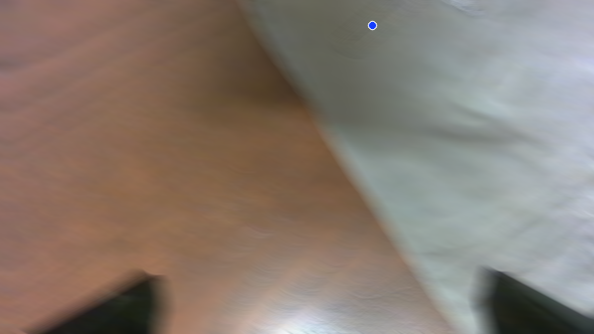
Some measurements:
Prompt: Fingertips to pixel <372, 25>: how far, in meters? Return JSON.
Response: {"answer_m": 0.16}

